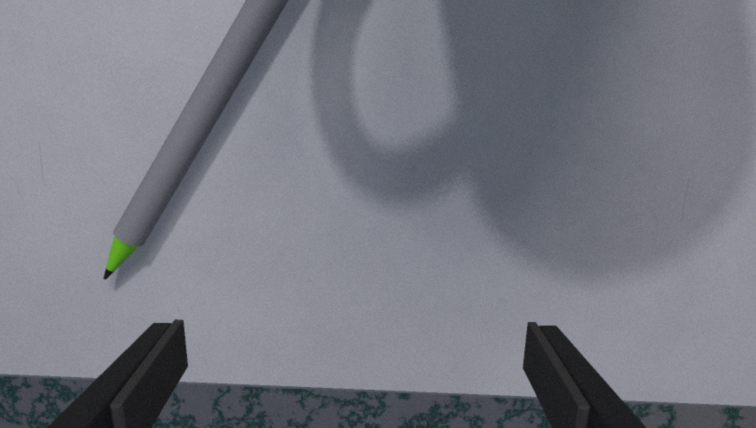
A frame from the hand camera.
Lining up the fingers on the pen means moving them 0.04 m left and 0.04 m up.
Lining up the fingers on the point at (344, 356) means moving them 0.00 m left and 0.03 m down.
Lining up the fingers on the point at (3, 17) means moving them 0.09 m left and 0.06 m up.
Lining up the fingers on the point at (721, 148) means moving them 0.10 m right and 0.03 m up.
